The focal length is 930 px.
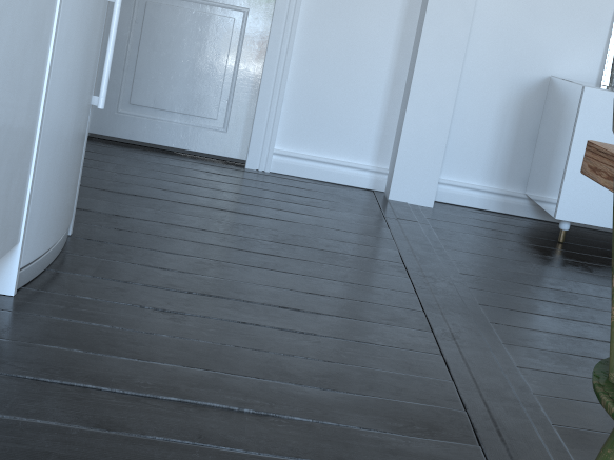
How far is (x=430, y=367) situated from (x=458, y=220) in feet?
6.42

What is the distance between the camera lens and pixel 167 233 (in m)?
3.23

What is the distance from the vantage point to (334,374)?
2.30 m

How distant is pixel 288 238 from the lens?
3.45 metres

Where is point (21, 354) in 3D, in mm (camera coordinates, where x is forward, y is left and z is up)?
(2093, 614, -263)

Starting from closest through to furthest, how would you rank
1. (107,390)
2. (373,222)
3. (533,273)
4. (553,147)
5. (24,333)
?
(107,390) < (24,333) < (533,273) < (373,222) < (553,147)

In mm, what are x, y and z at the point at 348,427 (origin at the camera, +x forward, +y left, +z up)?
(2028, -89, -416)

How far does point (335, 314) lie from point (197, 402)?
2.56 feet

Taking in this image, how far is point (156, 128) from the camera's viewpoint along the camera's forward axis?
4632 mm

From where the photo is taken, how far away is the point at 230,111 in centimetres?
462

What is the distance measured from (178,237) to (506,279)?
1.21 m

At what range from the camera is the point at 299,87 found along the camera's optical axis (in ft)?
14.9

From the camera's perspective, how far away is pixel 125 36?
4.52 metres

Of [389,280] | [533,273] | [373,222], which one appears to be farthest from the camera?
[373,222]

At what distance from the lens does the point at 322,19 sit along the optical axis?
4.46 meters

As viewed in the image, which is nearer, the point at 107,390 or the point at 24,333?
the point at 107,390

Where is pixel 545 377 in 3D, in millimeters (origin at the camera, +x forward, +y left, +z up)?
(2527, -641, -395)

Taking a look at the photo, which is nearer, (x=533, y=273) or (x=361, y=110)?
(x=533, y=273)

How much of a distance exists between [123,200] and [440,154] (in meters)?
1.61

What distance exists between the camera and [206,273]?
288 cm

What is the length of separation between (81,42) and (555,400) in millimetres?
1547

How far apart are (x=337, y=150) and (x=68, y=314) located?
8.03ft

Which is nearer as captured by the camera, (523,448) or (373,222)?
(523,448)
